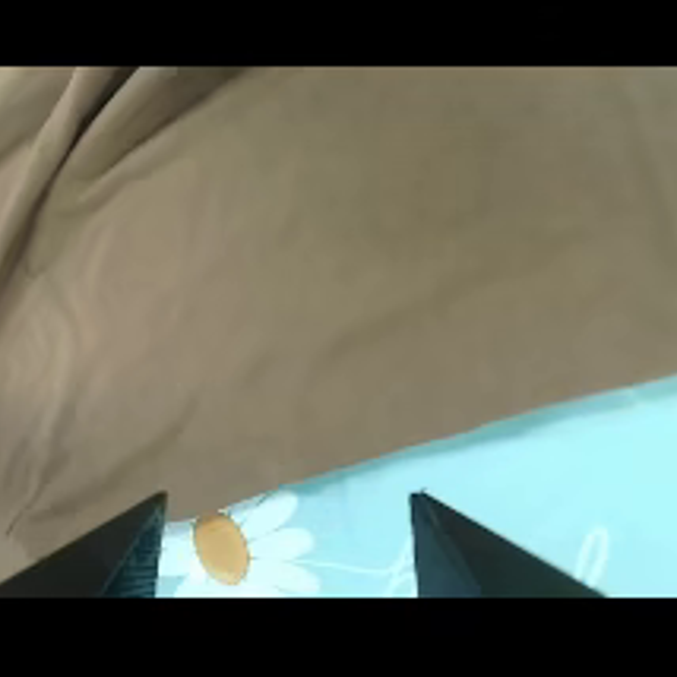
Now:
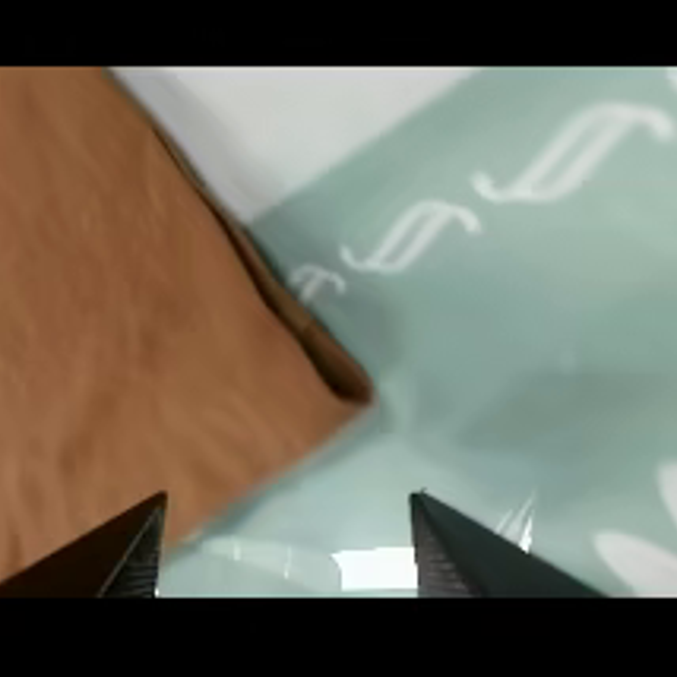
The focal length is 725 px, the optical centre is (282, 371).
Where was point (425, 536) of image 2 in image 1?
on the gripper
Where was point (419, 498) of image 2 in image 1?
on the gripper
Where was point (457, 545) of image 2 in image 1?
on the gripper
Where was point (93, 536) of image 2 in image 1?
on the gripper
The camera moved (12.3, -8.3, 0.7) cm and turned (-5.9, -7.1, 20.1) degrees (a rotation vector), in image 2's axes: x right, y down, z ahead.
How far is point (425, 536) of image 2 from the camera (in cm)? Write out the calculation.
In image 1: it moves with the camera, so can't triangulate
Depth: about 18.1 cm
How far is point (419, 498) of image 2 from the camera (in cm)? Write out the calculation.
In image 1: it moves with the camera, so can't triangulate
Depth: about 19.0 cm
